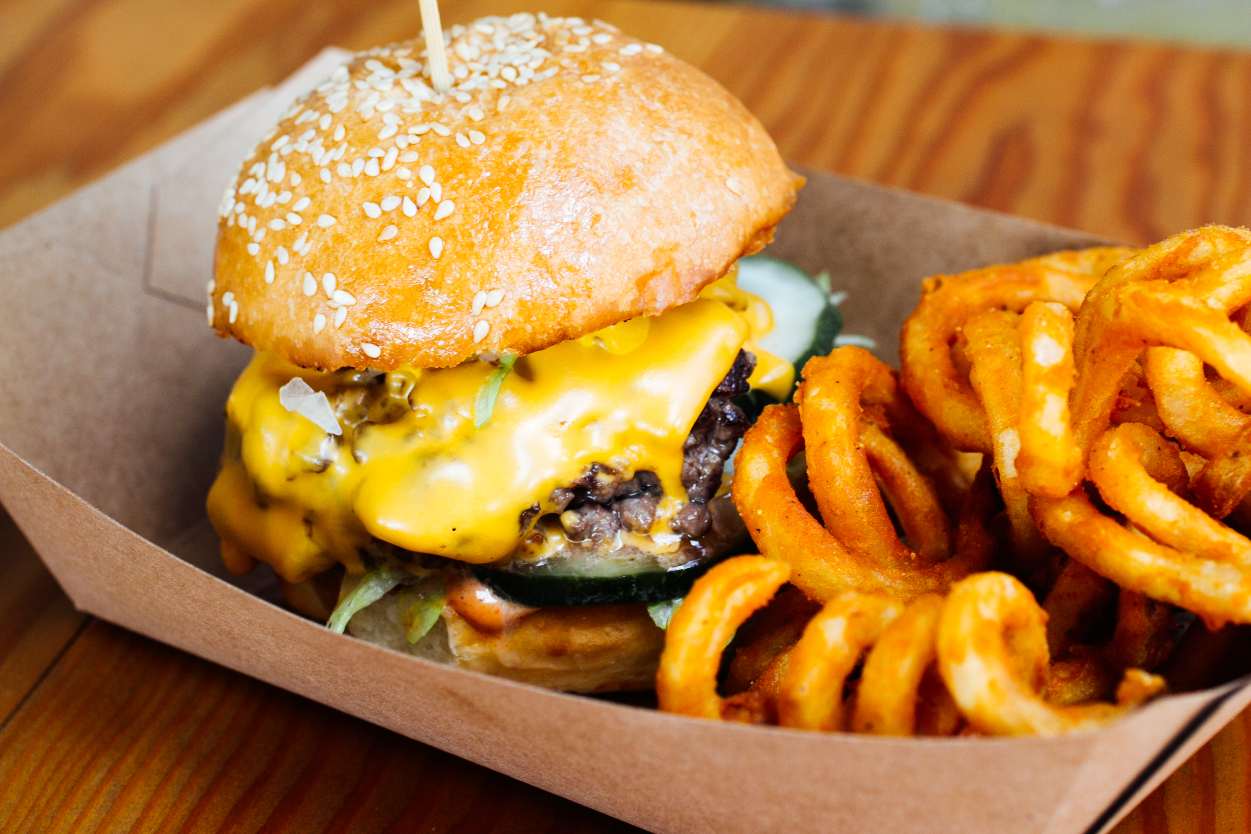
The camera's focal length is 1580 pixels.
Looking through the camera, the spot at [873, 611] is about 24.6 cm away.
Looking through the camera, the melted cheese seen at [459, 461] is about 29.0 cm away.
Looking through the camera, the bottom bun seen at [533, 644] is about 30.3 cm away.
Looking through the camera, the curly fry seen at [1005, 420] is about 26.4 cm away.
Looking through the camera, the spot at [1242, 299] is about 26.1 cm away.
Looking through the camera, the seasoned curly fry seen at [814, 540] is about 27.0 cm away.
